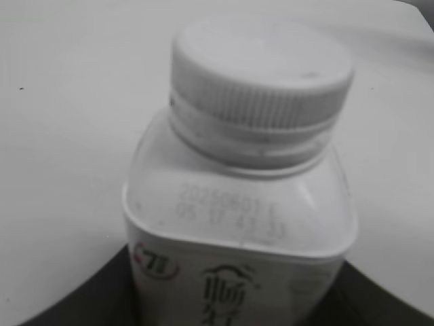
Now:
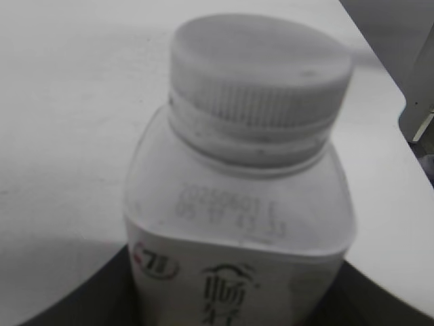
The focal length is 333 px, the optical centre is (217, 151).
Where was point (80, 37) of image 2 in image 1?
[190, 18]
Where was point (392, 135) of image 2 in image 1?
out of view
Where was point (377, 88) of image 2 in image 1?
out of view
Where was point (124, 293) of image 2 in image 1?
on the gripper
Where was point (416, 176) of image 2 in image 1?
out of view
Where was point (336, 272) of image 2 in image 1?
on the gripper
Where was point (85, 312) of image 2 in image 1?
on the gripper
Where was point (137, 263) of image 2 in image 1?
on the gripper
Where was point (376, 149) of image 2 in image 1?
out of view
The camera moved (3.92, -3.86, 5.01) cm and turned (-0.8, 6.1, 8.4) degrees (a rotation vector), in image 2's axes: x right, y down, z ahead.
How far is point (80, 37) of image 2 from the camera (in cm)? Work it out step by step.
In image 1: (190, 18)
Lens distortion: small
With the camera's turn undone = (190, 18) rotated by (0.8, -6.1, -8.4) degrees = (134, 18)
Shift in x = 134 - 80 = 54 px
Pixels from centre = 134 - 217 = -83 px
Depth = (focal length × move right - pixels from centre × move ahead) / shift = (333 × 3.92 - (-83) × 5.01) / 54 = (1305.36 - (-415.83)) / 54 = 1721.19 / 54 = 31.9 cm
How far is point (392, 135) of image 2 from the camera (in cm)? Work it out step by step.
In image 1: out of view, so can't triangulate
Depth ≈ 24.7 cm
